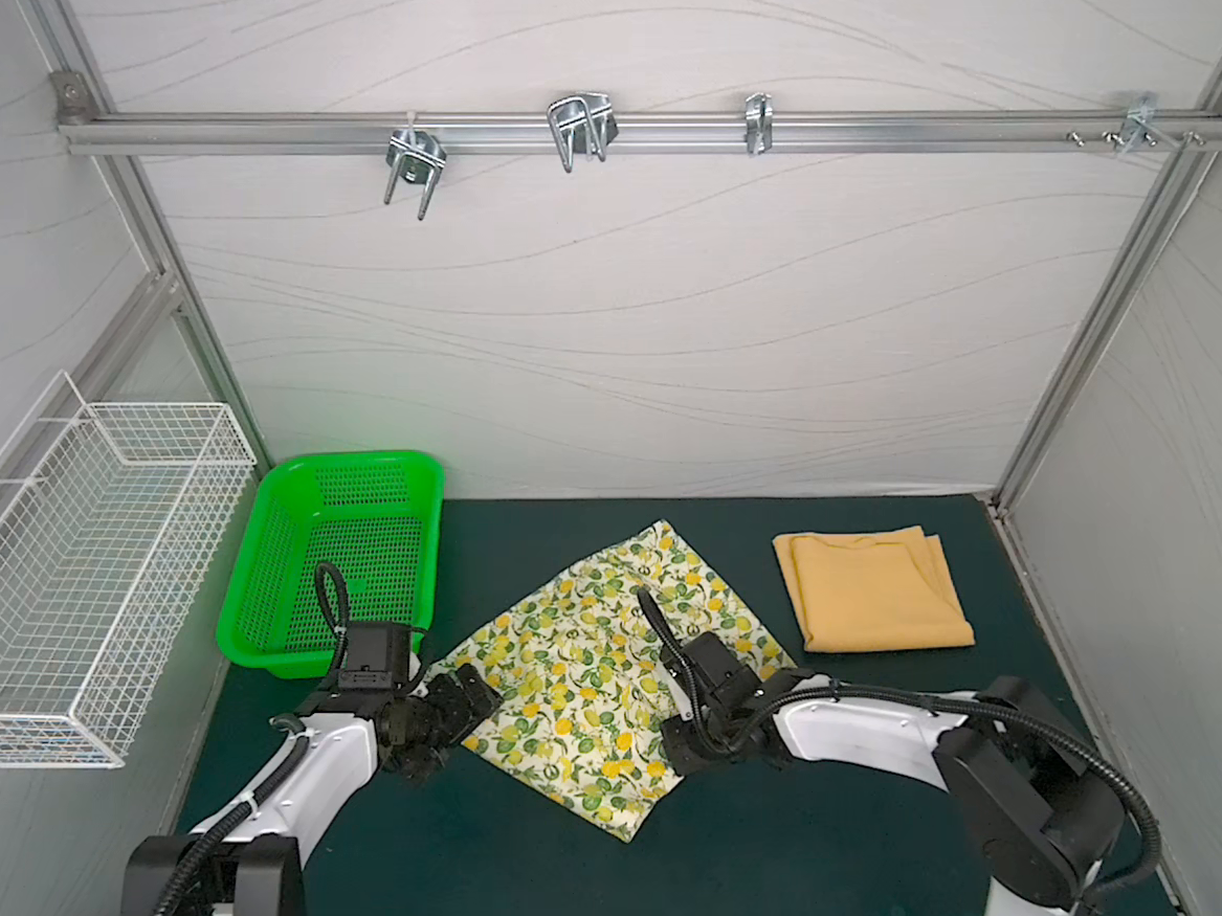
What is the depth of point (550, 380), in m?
1.102
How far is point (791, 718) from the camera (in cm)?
66.5
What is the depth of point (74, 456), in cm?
75.6
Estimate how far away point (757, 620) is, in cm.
108.0
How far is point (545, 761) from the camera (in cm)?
92.0
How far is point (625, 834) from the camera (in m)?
0.880
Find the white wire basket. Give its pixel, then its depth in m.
(29, 628), 0.690 m
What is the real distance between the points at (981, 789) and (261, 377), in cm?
102.8
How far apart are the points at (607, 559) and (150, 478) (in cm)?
60.0
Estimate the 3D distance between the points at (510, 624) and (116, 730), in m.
0.545
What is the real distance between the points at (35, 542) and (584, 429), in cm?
69.0
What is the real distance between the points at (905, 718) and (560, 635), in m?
0.562
